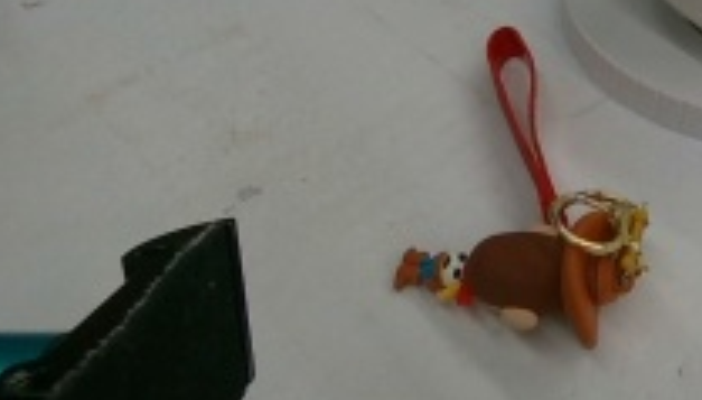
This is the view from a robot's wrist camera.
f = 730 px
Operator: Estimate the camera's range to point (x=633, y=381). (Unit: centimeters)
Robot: 20.3 centimeters
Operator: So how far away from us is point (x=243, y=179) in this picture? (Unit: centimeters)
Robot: 28.8 centimeters
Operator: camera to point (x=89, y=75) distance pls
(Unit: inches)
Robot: 13.7 inches
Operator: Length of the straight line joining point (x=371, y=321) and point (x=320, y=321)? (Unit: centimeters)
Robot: 1.6 centimeters
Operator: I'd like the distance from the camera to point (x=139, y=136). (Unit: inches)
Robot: 12.4 inches
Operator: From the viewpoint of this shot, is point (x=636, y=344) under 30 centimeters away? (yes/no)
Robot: yes
